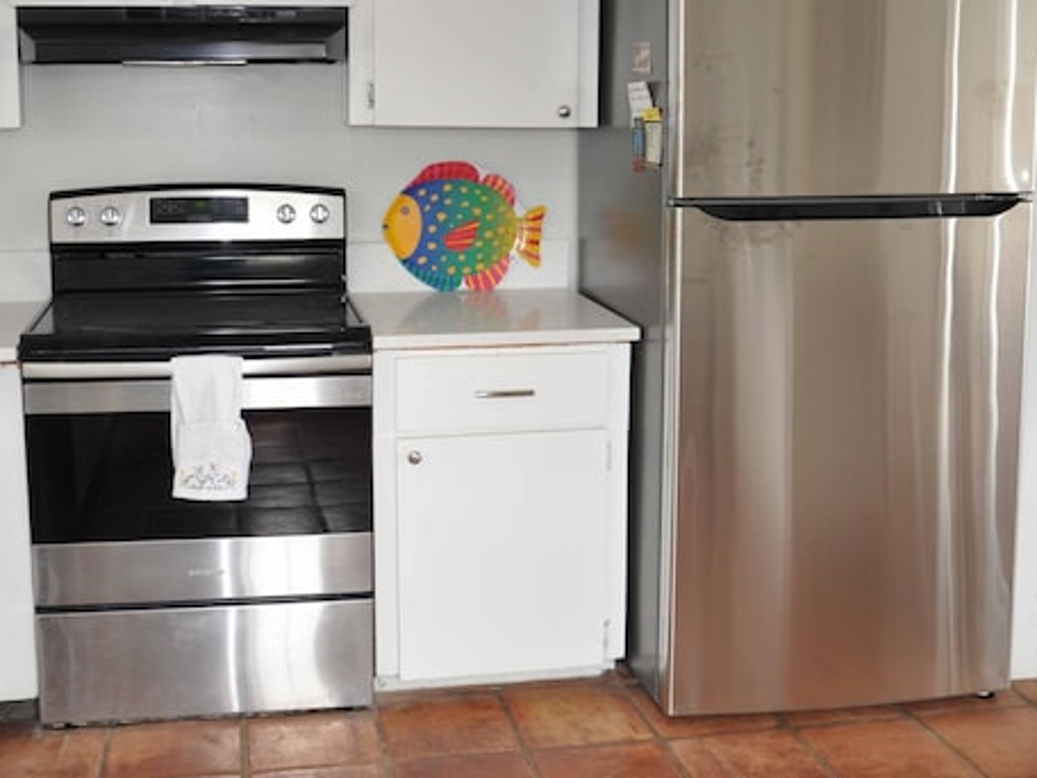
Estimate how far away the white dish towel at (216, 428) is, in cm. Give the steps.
Endpoints: (211, 355), (210, 502)
Physical span ≈ 30.6 cm
Span in pixels = √((211 - 210)² + (502 - 355)²) = 147 px
Focal length ≈ 1310 px
Depth = focal length · physical span / span in pixels = 1310 · 30.6 / 147 = 272.7 cm
